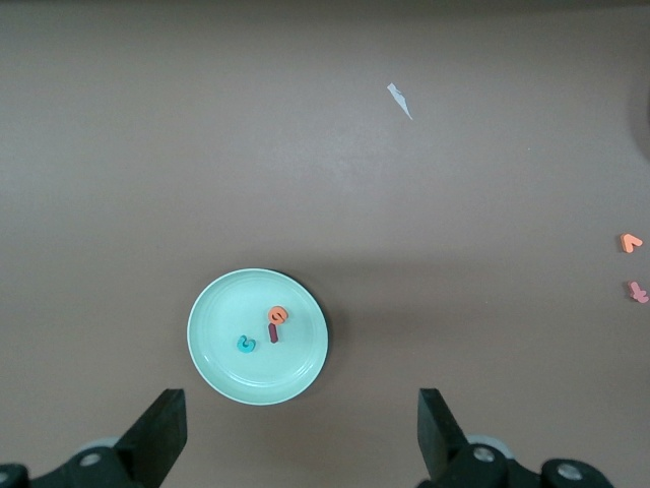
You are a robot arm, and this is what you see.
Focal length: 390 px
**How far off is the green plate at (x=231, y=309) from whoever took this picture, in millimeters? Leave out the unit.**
561

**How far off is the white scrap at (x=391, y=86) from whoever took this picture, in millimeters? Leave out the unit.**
516

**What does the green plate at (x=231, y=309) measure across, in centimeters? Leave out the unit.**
19.6

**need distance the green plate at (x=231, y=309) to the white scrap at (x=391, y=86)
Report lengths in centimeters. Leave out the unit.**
37.5

